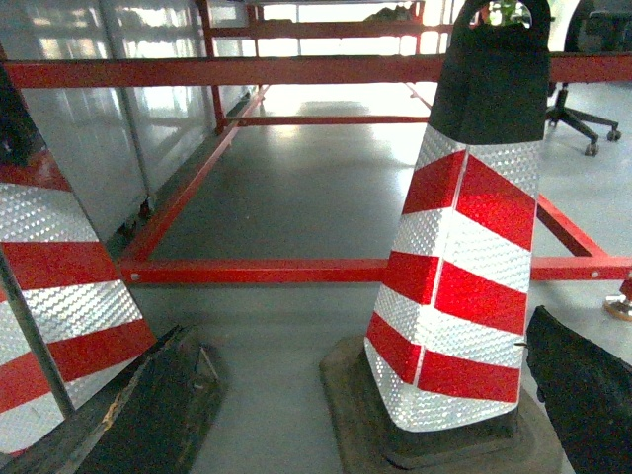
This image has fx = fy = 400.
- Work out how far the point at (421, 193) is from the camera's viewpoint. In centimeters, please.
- 51.6 cm
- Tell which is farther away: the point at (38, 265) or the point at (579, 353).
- the point at (38, 265)
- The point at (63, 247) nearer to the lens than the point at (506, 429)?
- yes
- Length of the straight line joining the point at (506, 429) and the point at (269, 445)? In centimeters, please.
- 38.9 cm
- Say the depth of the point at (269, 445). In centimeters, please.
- 67.5 cm
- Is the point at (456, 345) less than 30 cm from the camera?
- no
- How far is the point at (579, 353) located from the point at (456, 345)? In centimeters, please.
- 48.6 cm
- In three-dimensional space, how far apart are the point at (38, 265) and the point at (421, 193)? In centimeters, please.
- 46.9 cm
